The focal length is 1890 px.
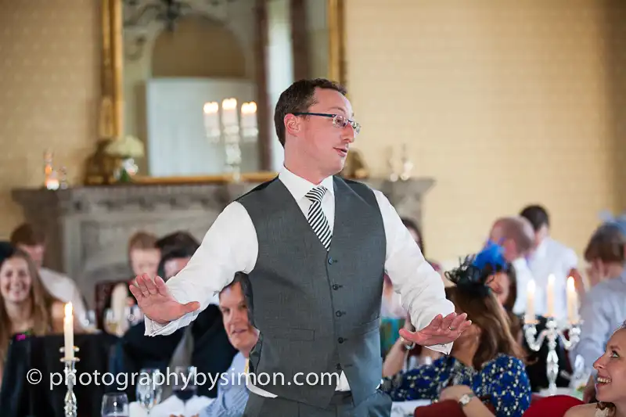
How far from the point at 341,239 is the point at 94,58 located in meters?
9.58

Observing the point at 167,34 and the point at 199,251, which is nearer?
the point at 199,251

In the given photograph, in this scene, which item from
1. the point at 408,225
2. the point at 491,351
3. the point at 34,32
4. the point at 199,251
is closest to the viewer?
the point at 199,251

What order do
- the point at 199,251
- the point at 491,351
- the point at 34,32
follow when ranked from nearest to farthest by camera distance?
the point at 199,251
the point at 491,351
the point at 34,32

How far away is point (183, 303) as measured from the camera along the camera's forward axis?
13.6 feet

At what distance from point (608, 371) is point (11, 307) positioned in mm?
5489

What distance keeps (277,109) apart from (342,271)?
561 millimetres

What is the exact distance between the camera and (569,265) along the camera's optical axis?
12.6 metres

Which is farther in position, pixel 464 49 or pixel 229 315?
pixel 464 49

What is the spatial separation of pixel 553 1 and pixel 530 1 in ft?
0.75

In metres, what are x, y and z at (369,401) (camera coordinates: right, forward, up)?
(0.14, 4.54, -0.46)

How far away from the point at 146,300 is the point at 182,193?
9730 mm

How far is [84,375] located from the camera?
720cm

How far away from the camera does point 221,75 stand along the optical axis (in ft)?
46.3

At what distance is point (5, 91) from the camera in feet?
44.7

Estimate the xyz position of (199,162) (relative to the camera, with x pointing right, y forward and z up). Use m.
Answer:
(-0.83, 13.98, 0.34)

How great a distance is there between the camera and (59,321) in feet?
32.0

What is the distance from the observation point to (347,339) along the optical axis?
445 cm

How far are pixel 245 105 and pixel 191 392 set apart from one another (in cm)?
749

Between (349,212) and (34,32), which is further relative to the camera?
(34,32)

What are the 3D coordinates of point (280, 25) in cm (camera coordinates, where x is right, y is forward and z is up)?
(-25, 1432, 138)

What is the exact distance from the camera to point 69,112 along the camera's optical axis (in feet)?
45.2

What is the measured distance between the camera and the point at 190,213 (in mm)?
13875
